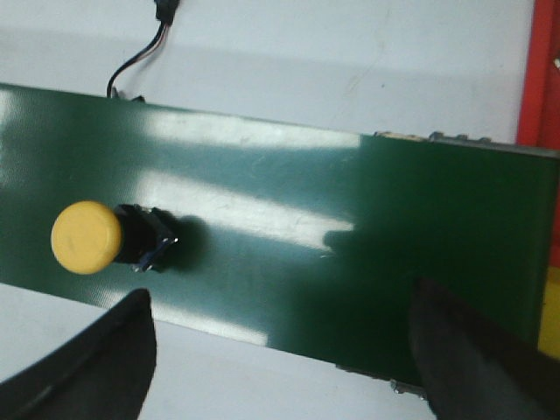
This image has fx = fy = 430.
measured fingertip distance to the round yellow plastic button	135 millimetres
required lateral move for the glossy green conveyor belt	right
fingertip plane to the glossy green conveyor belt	152 millimetres
